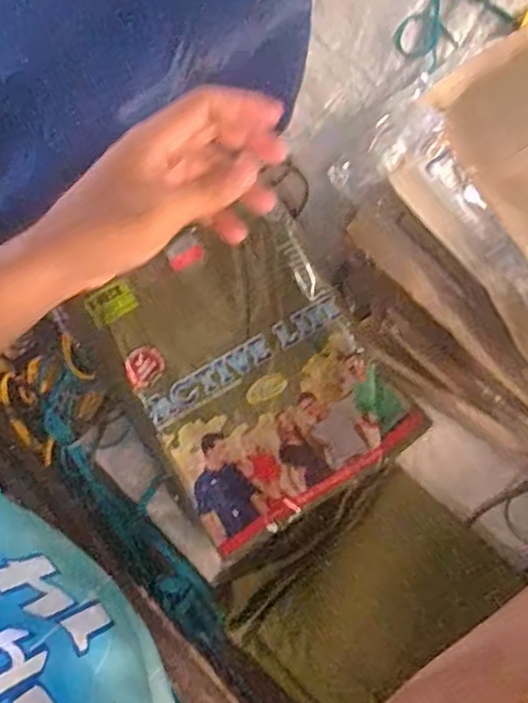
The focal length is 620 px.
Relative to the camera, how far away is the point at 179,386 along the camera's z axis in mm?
528

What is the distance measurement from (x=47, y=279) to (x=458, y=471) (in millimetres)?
454

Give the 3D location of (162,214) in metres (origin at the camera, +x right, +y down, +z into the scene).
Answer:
(-0.055, -0.073, 0.328)

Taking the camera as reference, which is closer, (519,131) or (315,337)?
(519,131)

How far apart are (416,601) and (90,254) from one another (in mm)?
409

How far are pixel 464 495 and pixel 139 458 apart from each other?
0.319 meters

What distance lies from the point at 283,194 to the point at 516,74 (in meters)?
0.319

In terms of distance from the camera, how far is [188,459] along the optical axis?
52.3 centimetres

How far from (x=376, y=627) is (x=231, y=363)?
25.6 centimetres

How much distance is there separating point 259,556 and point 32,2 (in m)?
0.497

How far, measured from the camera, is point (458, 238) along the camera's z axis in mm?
558

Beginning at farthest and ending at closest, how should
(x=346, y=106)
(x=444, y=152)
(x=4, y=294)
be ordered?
(x=346, y=106)
(x=444, y=152)
(x=4, y=294)

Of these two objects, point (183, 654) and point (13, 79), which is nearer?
point (13, 79)

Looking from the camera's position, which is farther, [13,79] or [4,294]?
[13,79]

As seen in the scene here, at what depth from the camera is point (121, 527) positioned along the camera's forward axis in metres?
0.594

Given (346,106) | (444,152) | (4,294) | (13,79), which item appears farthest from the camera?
(346,106)

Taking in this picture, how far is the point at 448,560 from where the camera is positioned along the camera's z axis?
0.563 meters

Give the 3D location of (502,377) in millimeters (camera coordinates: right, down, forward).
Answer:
(212, 23, 580)

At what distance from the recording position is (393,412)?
22.08 inches

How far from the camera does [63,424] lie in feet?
1.923

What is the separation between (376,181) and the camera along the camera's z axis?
22.89 inches

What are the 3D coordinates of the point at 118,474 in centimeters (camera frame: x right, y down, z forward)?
(-14.2, 11.9, 59.5)

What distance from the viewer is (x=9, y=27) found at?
1.440 ft
